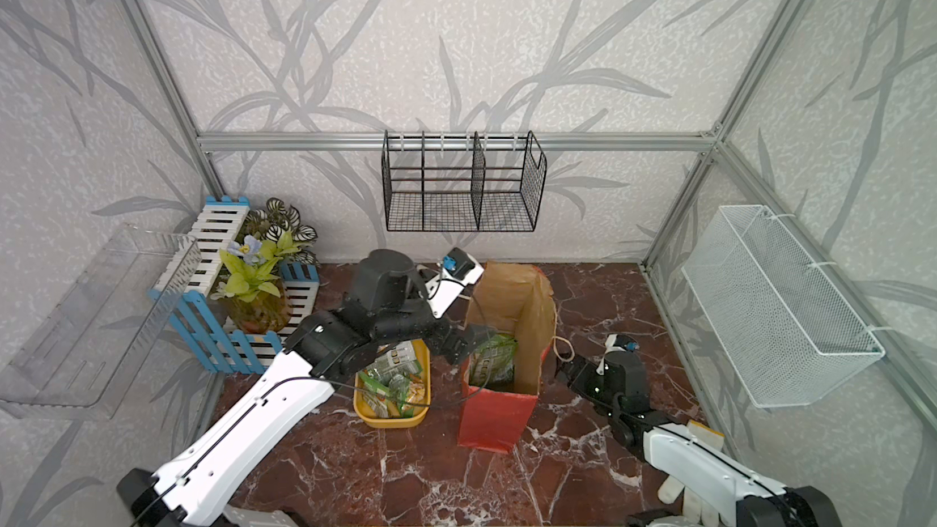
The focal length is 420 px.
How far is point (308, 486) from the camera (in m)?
0.840
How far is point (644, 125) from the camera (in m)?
0.961
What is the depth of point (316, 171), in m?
1.044
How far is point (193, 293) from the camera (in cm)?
78.7
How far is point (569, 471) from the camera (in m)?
0.856
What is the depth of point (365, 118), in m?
0.942
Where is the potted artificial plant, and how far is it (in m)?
(255, 285), 0.851 m
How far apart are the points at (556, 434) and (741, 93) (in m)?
0.818
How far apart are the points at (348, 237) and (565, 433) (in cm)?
77.9
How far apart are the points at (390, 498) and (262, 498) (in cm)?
25.3
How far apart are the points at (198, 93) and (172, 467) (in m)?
0.812
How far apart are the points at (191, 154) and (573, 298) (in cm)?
102.3
